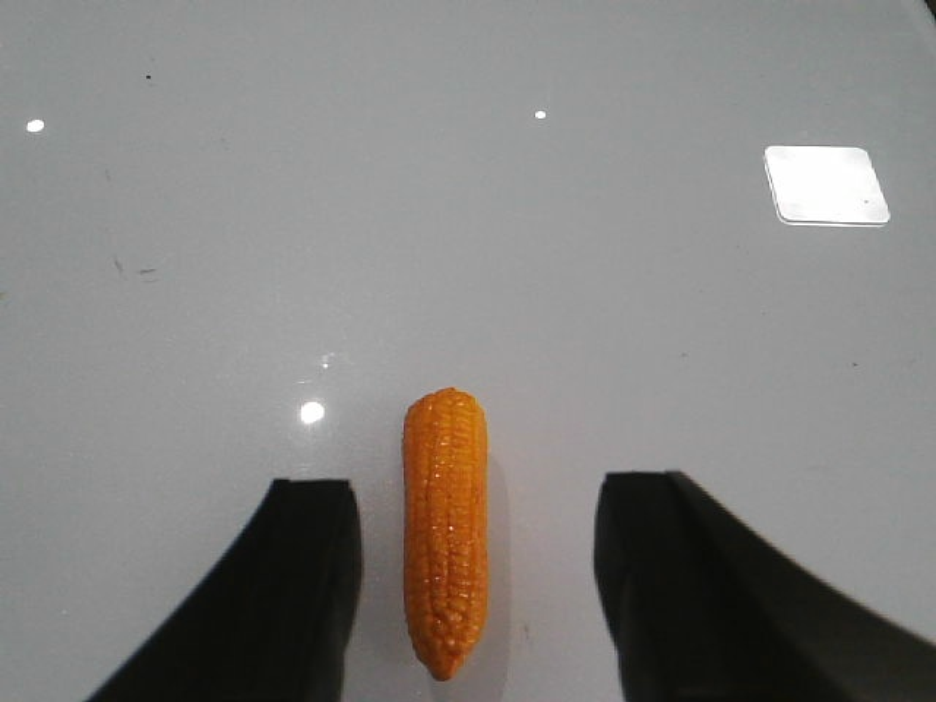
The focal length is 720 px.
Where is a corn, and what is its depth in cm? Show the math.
Pixel: (443, 427)
Edges: (405, 533), (486, 533)
Span in pixels = 486 - 405 = 81 px
True span ≈ 3.7 cm
Distance from the camera = focal length * true span / span in pixels = 720 * 3.7 / 81 = 32.9 cm
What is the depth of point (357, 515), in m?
0.114
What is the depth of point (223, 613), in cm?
8.3
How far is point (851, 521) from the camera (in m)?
0.370
